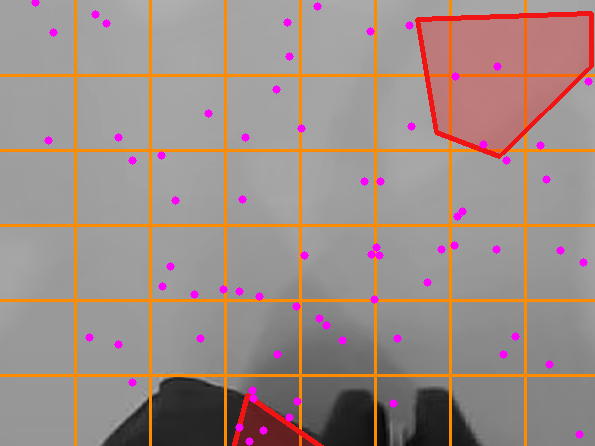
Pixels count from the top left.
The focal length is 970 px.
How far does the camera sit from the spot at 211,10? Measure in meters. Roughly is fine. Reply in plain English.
I'd estimate 0.29 m.
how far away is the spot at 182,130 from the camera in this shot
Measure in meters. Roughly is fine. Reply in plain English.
I'd estimate 0.30 m.
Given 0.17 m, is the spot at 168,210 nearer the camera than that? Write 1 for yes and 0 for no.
0
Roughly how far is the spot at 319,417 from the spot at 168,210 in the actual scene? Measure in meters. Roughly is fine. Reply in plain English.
It's about 0.08 m.
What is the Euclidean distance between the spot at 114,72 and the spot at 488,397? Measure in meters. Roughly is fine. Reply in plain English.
About 0.15 m apart.
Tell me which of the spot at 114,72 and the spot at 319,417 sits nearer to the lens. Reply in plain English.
That's the spot at 319,417.
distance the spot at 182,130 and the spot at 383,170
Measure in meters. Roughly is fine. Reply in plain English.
~0.07 m
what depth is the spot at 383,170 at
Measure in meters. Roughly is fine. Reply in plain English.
That's 0.26 m.
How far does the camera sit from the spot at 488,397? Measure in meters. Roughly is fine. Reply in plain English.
I'd estimate 0.24 m.
